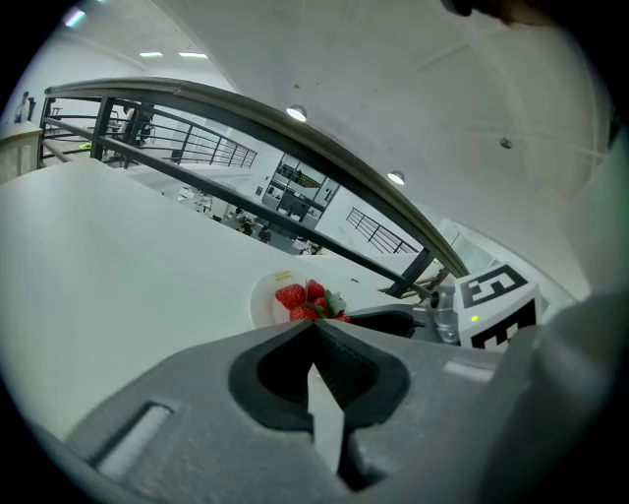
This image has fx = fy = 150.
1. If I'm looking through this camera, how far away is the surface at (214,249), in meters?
The distance between the lens and the surface at (214,249) is 0.208 m.
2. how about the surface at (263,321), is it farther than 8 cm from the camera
yes
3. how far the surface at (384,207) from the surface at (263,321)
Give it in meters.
In the real scene, the surface at (384,207) and the surface at (263,321) are separated by 0.413 m, point to point.
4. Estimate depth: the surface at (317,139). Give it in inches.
From the viewpoint of this photo, the surface at (317,139) is 11.6 in away.
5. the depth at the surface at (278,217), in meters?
From the lens, the surface at (278,217) is about 0.398 m away.
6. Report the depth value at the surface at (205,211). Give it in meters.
The surface at (205,211) has a depth from the camera of 4.442 m.
